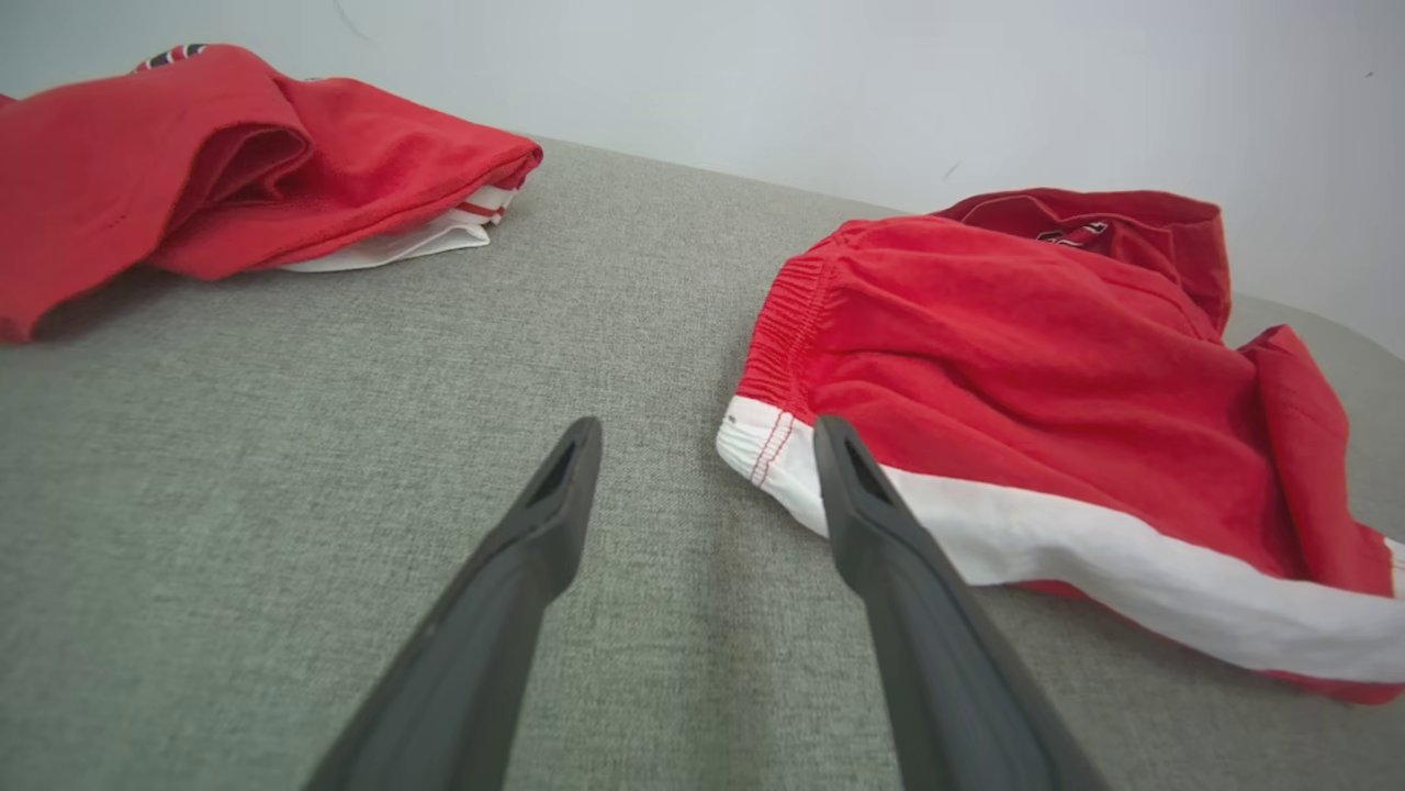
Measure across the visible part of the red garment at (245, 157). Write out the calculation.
Physical size ≈ 7.0 cm
Edges: (214, 46), (276, 265)
Size in the image = √((276 - 214)² + (265 - 46)²) = 228 px
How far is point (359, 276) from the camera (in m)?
0.19
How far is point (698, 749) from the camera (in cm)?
11.2
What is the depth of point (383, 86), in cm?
46.9
